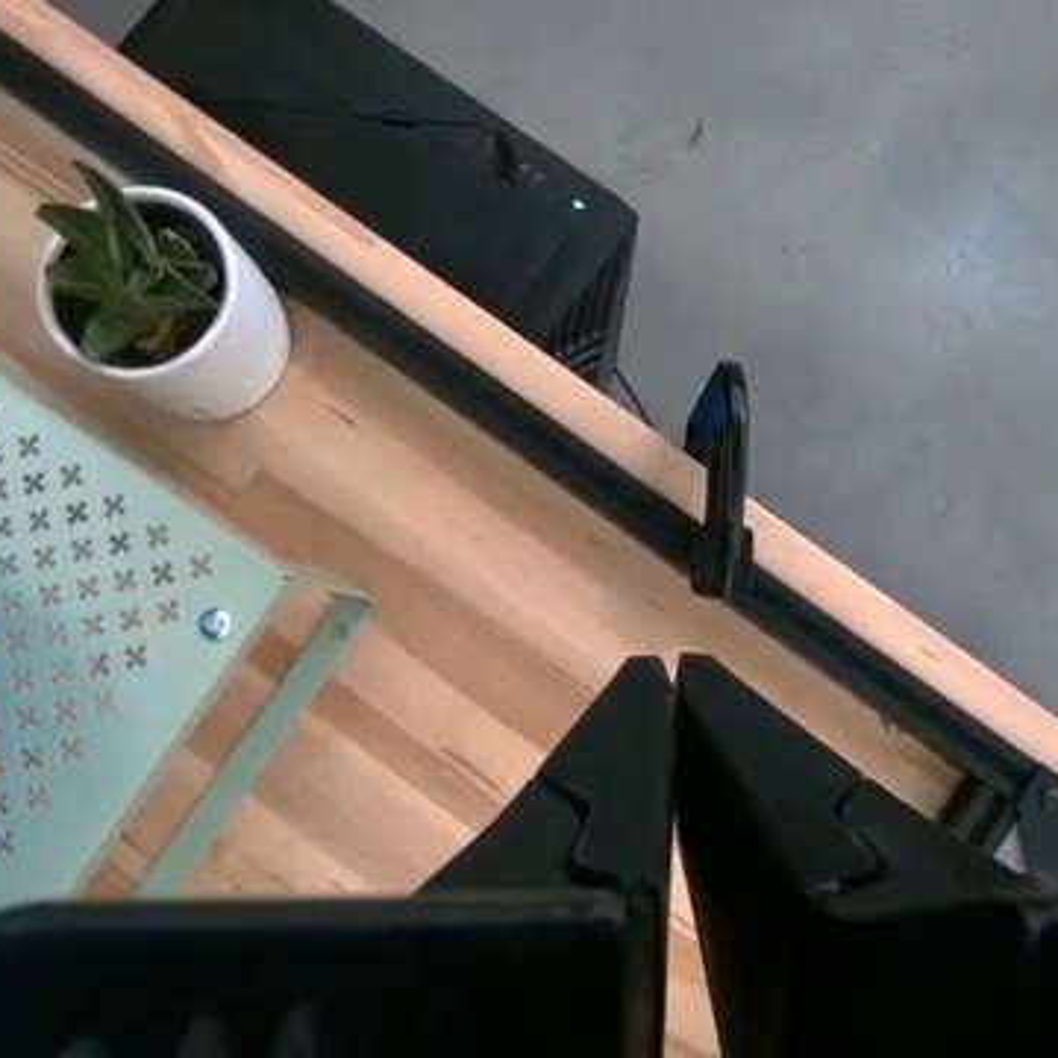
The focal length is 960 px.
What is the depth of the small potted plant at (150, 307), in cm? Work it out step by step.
Physical size ~ 7.2 cm
Opposite edges: (114, 378), (202, 209)
Size in the image = sqrt((202 - 114)**2 + (378 - 209)**2) = 191 px
Depth = focal length * physical size / size in the image = 960 * 7.2 / 191 = 36.2 cm
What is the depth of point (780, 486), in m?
1.268
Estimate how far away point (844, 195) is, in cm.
131.0
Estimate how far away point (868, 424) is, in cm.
127.8
